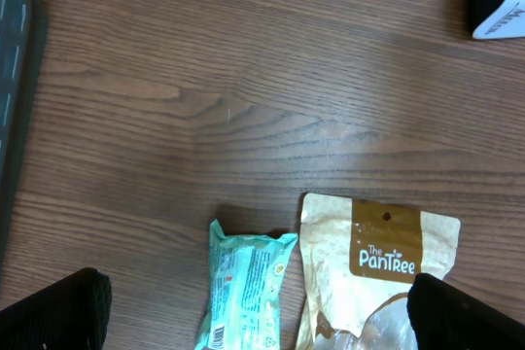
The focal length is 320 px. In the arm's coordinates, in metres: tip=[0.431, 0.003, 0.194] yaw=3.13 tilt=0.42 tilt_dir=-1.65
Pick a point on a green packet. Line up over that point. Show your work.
Green packet: pixel (248, 258)
Spot straight below the gripper: (248, 203)
Error right in the image ≈ 0.000 m
Error up in the image ≈ -0.043 m
Image right, in the arm's axes = (cos(yaw), sin(yaw)) = (cos(3.13), sin(3.13)) = (-1.000, 0.012)
Image up, in the arm's axes = (-sin(yaw), cos(yaw)) = (-0.012, -1.000)
Move = error right × image right + error up × image up = 0.000 × (-1.000, 0.012) + (-0.043) × (-0.012, -1.000) = (0.001, 0.043) m
New position = tip + move = (0.431, 0.003) + (0.001, 0.043) = (0.432, 0.046) m
Distance to move = √(0.001² + 0.043²) = 0.043 m
Lined up to begin with (within 0.02 m)? 0.043 ≥ 0.02, so no
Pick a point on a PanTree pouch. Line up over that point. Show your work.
PanTree pouch: pixel (373, 243)
Spot straight below the gripper: (248, 203)
Error right in the image ≈ 0.109 m
Error up in the image ≈ -0.031 m
Image right, in the arm's axes = (cos(yaw), sin(yaw)) = (cos(3.13), sin(3.13)) = (-1.000, 0.012)
Image up, in the arm's axes = (-sin(yaw), cos(yaw)) = (-0.012, -1.000)
Move = error right × image right + error up × image up = 0.109 × (-1.000, 0.012) + (-0.031) × (-0.012, -1.000) = (-0.109, 0.032) m
New position = tip + move = (0.431, 0.003) + (-0.109, 0.032) = (0.322, 0.035) m
Distance to move = √((-0.109)² + 0.032²) = 0.114 m
Lined up to begin with (within 0.02 m)? 0.114 ≥ 0.02, so no
